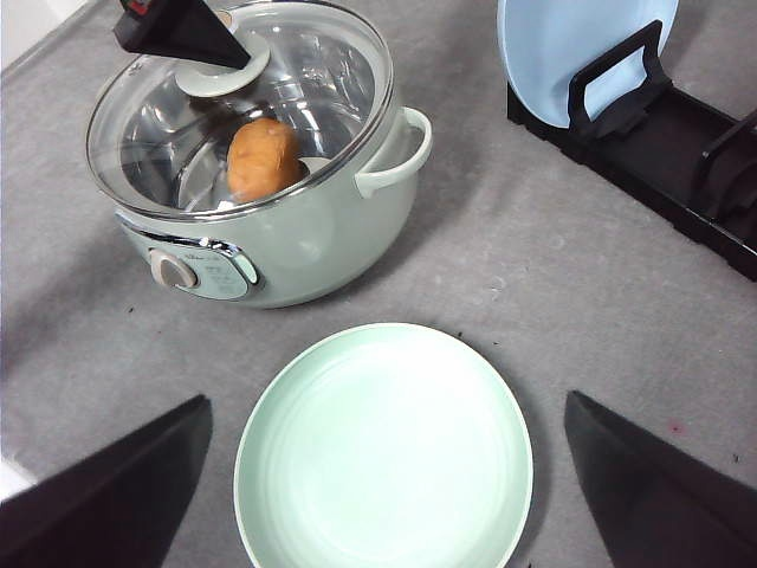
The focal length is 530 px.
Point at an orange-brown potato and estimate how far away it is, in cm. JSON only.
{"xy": [264, 166], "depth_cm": 42.1}
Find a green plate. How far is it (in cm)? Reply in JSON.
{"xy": [385, 454], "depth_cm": 37.4}
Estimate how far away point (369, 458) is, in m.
0.374
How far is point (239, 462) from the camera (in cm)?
36.7
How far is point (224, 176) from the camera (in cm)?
47.7
